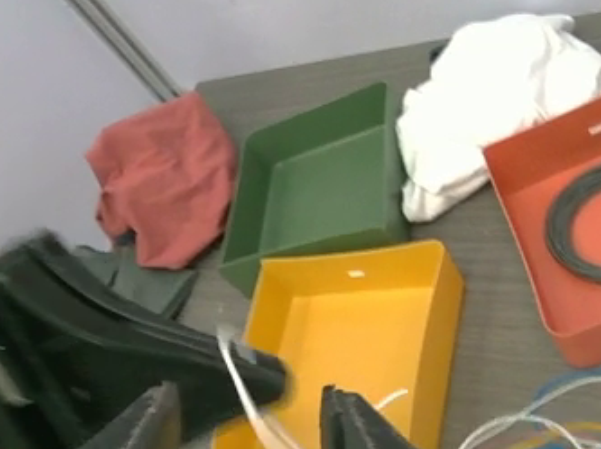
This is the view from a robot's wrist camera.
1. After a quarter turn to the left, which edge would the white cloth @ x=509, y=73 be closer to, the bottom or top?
Top
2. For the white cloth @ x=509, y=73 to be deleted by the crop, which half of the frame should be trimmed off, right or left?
Right
